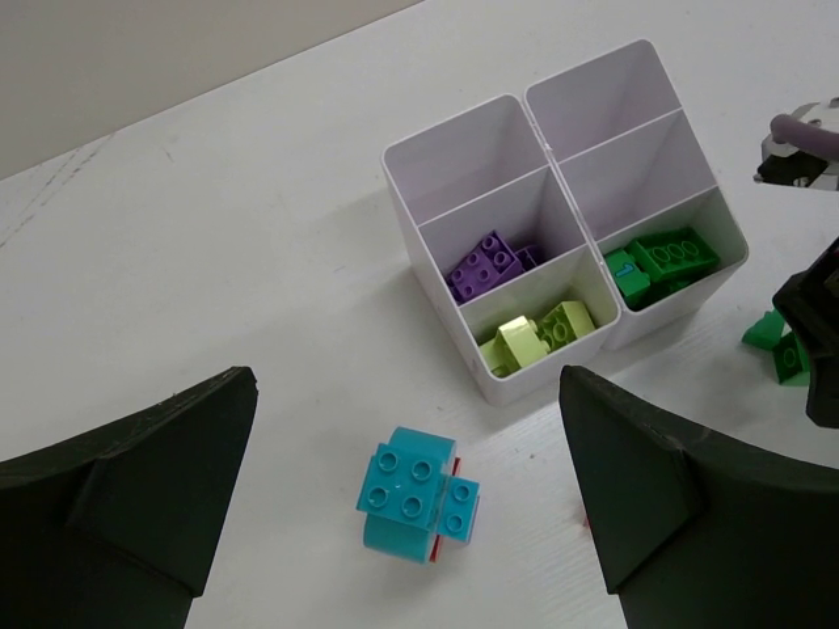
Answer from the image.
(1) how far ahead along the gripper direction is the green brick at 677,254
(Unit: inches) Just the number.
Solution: 7
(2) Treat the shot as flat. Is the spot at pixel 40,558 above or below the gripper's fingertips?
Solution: below
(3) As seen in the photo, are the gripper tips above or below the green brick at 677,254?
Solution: below
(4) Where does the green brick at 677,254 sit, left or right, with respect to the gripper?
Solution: right
